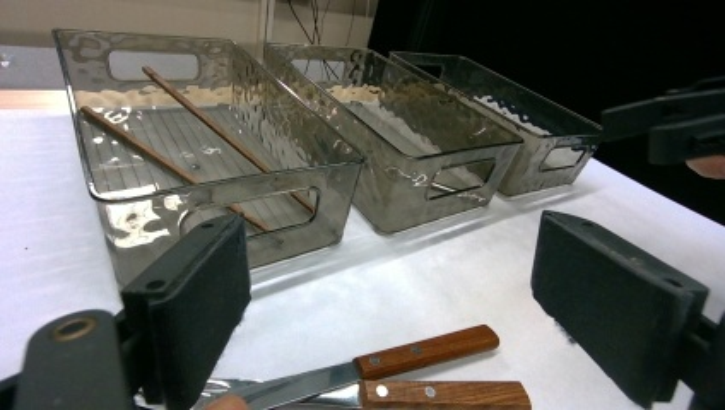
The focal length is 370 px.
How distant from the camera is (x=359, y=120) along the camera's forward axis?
0.298 m

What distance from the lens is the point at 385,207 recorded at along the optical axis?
0.973 feet

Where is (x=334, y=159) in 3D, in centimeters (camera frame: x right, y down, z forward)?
(-2.1, -3.4, 27.8)

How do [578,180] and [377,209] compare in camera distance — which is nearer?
[377,209]

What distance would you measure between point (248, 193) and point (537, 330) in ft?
0.718

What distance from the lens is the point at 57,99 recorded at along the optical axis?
0.370 meters

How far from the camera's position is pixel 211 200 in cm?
19.6

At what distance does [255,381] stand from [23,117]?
33.6 cm

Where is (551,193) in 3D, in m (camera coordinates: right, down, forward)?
(0.227, -0.014, 0.445)

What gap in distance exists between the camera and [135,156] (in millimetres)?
319

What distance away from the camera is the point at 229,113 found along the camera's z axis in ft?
1.383

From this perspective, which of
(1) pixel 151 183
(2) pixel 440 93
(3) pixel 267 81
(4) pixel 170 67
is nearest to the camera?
(1) pixel 151 183

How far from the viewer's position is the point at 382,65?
51.4 centimetres

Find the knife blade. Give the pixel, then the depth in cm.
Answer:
(294, 386), 18.3 cm

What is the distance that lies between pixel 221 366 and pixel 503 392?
15.4cm

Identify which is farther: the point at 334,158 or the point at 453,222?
the point at 453,222

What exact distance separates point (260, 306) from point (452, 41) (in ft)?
3.938

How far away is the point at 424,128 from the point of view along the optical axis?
0.461 meters
